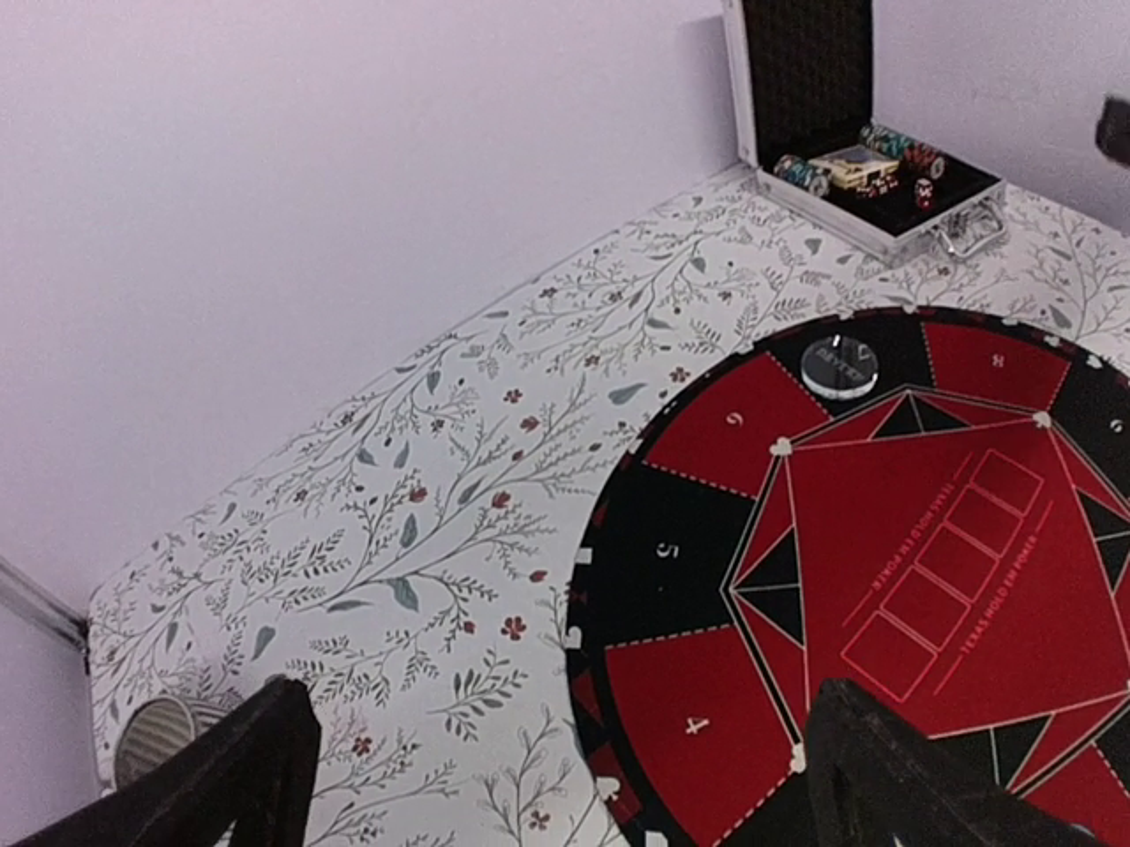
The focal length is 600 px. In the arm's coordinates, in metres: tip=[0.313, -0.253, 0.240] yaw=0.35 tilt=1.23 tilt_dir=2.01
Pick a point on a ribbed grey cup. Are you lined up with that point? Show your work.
Ribbed grey cup: pixel (158, 733)
Where the gripper would land if it went straight down: (676, 827)
Error right in the image ≈ -0.326 m
Error up in the image ≈ 0.033 m
Image right, in the arm's axes = (cos(yaw), sin(yaw)) = (cos(0.35), sin(0.35)) = (0.939, 0.343)
Image up, in the arm's axes = (-sin(yaw), cos(yaw)) = (-0.343, 0.939)
Move = error right × image right + error up × image up = -0.326 × (0.939, 0.343) + 0.033 × (-0.343, 0.939) = (-0.317, -0.081) m
Target = tip + move = (0.313, -0.253) + (-0.317, -0.081) = (-0.004, -0.334) m
Length of the move = √((-0.317)² + (-0.081)²) = 0.327 m
Lined up (within 0.02 m)? 0.327 ≥ 0.02, so no
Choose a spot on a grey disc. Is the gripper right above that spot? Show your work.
Grey disc: pixel (839, 366)
Where the gripper would land if it went straight down: (676, 827)
Error right in the image ≈ 0.160 m
Error up in the image ≈ 0.292 m
Image right, in the arm's axes = (cos(yaw), sin(yaw)) = (cos(0.35), sin(0.35)) = (0.939, 0.343)
Image up, in the arm's axes = (-sin(yaw), cos(yaw)) = (-0.343, 0.939)
Move = error right × image right + error up × image up = 0.160 × (0.939, 0.343) + 0.292 × (-0.343, 0.939) = (0.050, 0.329) m
Target = tip + move = (0.313, -0.253) + (0.050, 0.329) = (0.363, 0.076) m
Length of the move = √(0.050² + 0.329²) = 0.333 m
Lined up (within 0.02 m)? 0.333 ≥ 0.02, so no
